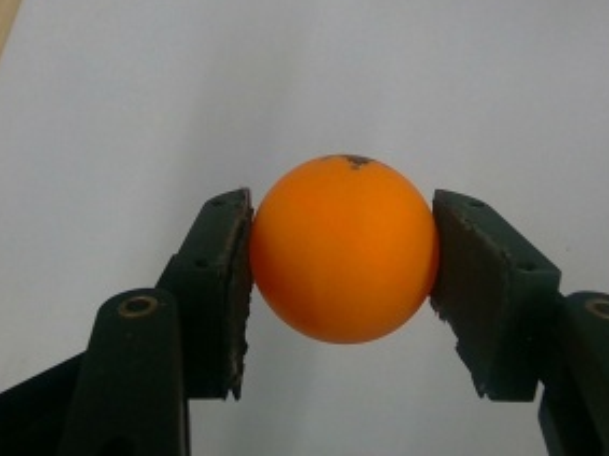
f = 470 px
Relative to the camera, the orange ball located at [343, 233] sits at a depth of 7.7 centimeters.
The physical width of the orange ball located at [343, 233] comes out to 3.4 centimeters.
